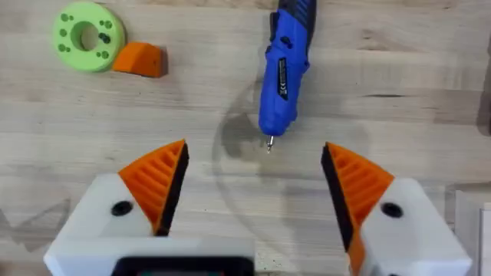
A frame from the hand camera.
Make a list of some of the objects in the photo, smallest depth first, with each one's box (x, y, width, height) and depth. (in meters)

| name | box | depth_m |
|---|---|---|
| orange plastic part | [119, 140, 67, 93] | 0.119 |
| orange plastic part | [113, 42, 50, 35] | 0.321 |
| blue electric screwdriver | [259, 0, 58, 153] | 0.331 |
| green round plastic disc | [53, 2, 73, 70] | 0.359 |

